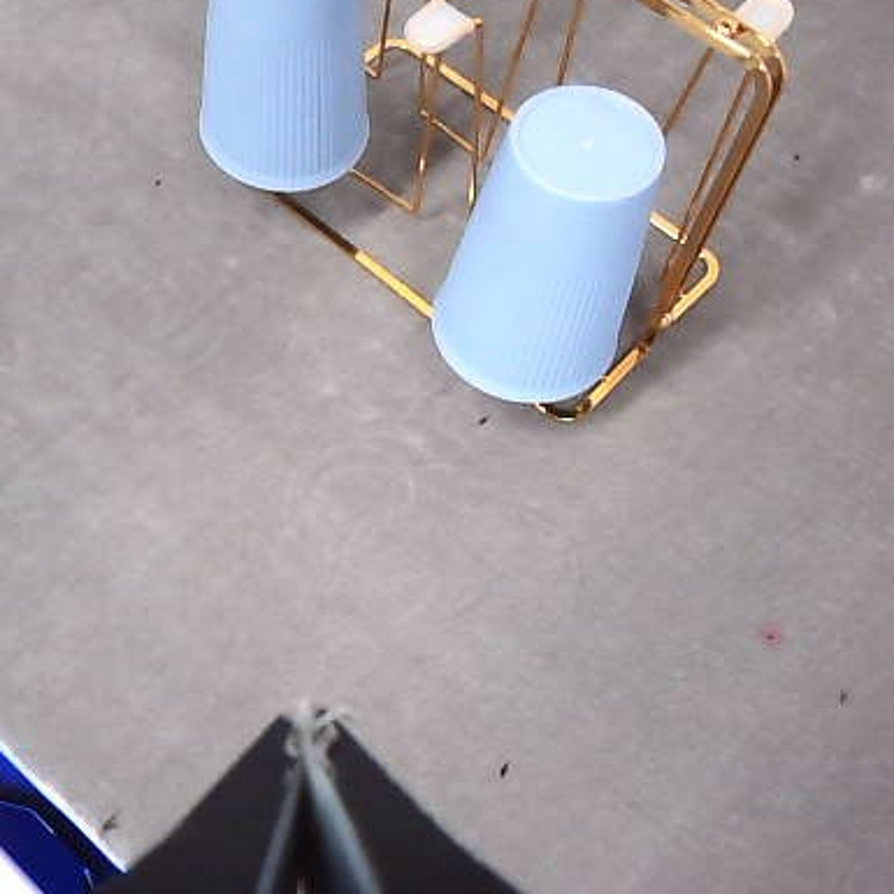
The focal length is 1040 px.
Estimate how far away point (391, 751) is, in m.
0.435
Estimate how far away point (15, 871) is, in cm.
41.9
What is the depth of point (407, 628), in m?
0.456
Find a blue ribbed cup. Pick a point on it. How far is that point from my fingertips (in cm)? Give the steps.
Where the fingertips would meet: pixel (324, 789), depth ≈ 12.3 cm
Blue ribbed cup: pixel (284, 117), depth ≈ 46.1 cm
Forward = object depth − fingertip depth = 46.1 − 12.3 = 33.8 cm
Right of the fingertips ≈ -1.5 cm
Down from the fingertips ≈ -21.4 cm
Distance = √(forward² + right² + down²) = √(33.8² + (-1.5)² + (-21.4)²) = 40.0 cm
